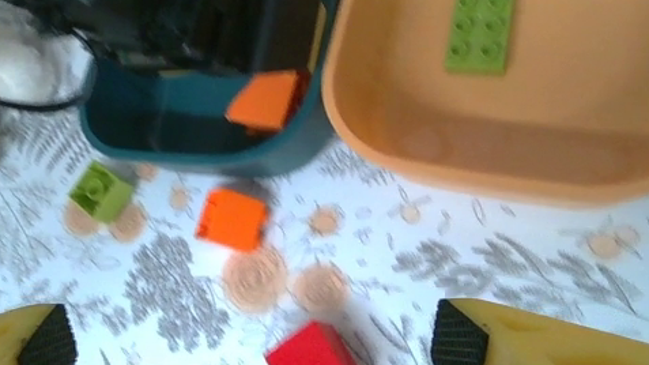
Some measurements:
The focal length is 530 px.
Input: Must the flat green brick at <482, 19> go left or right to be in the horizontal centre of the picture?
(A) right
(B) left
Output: B
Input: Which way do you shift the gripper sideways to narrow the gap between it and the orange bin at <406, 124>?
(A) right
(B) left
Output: A
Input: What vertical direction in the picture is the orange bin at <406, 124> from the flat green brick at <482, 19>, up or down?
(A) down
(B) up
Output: A
